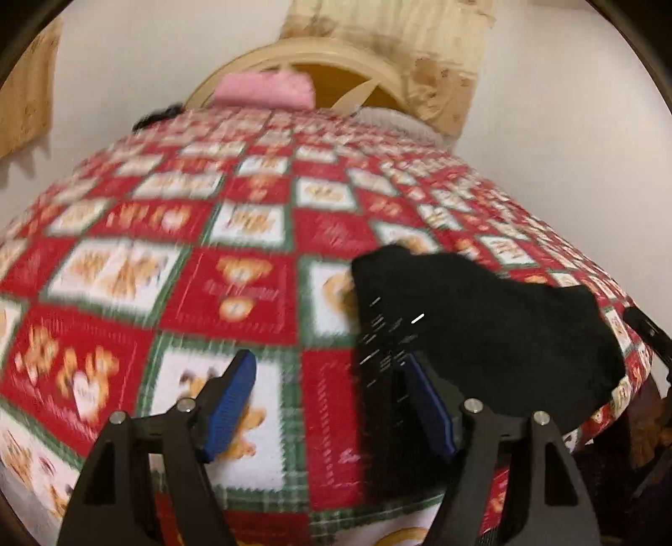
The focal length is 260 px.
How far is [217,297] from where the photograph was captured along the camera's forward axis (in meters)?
0.174

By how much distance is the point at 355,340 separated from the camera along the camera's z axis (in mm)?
173

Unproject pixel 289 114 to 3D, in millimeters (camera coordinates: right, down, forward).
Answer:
(-181, -794, 985)

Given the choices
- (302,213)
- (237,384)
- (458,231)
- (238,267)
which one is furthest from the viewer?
(458,231)

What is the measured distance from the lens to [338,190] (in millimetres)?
357

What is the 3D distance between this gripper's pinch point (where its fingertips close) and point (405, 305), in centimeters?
5.6

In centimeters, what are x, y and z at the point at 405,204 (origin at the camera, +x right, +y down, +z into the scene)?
(12.5, -13.2, 38.8)

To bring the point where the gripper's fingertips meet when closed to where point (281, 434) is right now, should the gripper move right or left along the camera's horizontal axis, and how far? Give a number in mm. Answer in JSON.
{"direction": "left", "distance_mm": 24}

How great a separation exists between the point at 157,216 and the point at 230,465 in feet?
0.849

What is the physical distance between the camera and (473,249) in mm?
313

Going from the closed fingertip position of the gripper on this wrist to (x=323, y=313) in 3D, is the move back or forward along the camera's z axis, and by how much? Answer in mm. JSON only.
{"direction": "forward", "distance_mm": 55}

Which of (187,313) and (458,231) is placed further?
(458,231)

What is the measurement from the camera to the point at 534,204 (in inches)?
51.63

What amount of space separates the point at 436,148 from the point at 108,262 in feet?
5.257

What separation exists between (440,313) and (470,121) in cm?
219.1

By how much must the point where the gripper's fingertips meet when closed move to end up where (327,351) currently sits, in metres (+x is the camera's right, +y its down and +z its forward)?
(0.000, 0.007, 0.031)

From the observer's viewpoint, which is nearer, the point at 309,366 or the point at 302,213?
the point at 309,366

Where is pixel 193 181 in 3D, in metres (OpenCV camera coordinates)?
(-0.194, -0.151, 0.310)

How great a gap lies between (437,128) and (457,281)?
76.99 inches

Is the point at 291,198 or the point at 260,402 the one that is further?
the point at 291,198

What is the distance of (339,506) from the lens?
0.307ft

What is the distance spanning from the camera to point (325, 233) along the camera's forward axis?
26.6 centimetres

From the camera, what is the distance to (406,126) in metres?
1.312

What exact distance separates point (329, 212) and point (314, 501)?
0.288 metres

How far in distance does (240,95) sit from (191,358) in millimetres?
1418

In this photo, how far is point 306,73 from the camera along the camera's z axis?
125.5 cm

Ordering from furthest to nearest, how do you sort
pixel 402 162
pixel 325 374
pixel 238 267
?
pixel 402 162
pixel 238 267
pixel 325 374
